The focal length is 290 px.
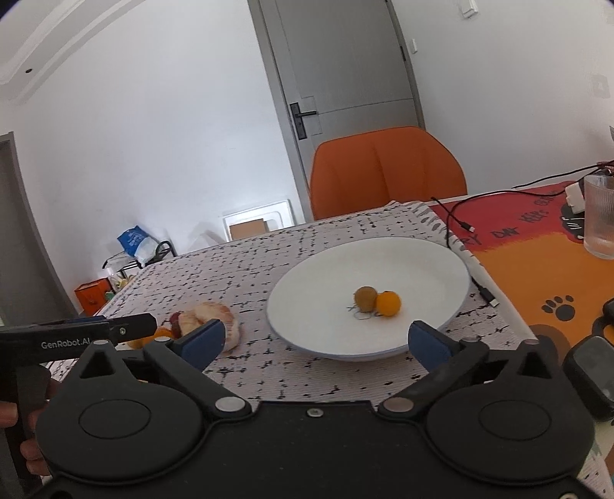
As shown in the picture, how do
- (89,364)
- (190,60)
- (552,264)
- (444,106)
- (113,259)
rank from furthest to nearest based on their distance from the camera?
(113,259)
(190,60)
(444,106)
(552,264)
(89,364)

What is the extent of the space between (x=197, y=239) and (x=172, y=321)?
5.677 ft

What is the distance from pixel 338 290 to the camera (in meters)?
0.34

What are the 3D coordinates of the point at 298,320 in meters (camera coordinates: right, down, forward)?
(-0.018, 0.069, 0.288)

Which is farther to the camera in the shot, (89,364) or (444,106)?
(444,106)

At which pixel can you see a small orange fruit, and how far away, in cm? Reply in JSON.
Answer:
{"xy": [389, 303], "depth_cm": 26.6}

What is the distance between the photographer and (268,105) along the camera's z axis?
1.59 meters

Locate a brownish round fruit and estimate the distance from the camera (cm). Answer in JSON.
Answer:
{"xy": [364, 298], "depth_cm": 28.3}

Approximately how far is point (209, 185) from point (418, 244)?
5.738 ft

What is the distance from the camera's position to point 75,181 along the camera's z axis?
5.621ft

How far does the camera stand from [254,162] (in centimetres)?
174.0

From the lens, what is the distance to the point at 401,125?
1.62 m

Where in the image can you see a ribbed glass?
(599, 214)

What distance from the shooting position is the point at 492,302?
247mm

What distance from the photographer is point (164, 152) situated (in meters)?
1.70

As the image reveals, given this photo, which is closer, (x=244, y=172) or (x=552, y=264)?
(x=552, y=264)

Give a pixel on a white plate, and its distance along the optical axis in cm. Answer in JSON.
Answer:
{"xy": [314, 284], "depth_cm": 34.2}

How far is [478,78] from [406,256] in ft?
3.36

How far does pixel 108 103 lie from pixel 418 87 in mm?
2198

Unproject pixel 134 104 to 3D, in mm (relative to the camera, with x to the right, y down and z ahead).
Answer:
(-1286, -1057, 1530)

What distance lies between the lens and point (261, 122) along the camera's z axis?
1.63m
